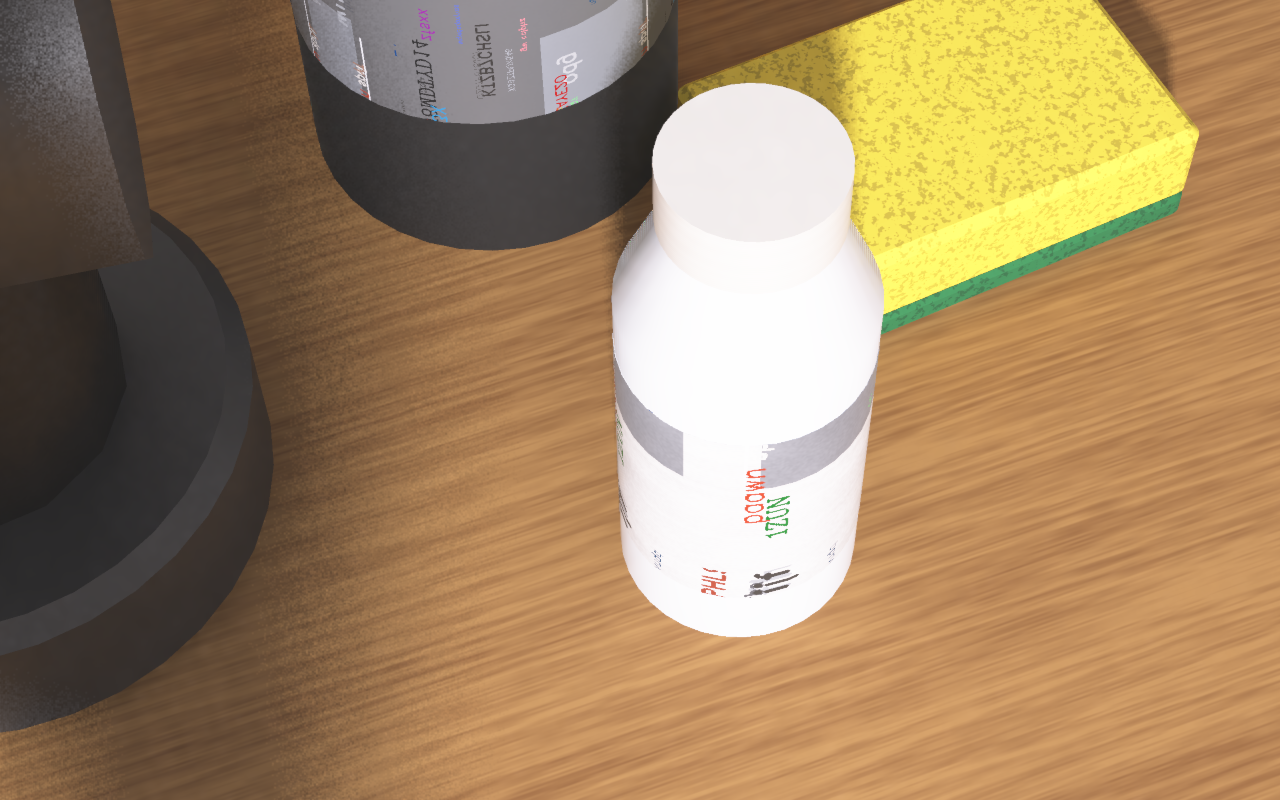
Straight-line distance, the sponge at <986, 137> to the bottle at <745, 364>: 12.0 centimetres.
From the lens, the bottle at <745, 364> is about 37.2 centimetres away.
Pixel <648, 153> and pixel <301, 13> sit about 7.7 centimetres from each other.
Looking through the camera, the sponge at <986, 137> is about 47.0 centimetres away.
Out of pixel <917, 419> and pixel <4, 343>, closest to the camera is pixel <4, 343>.
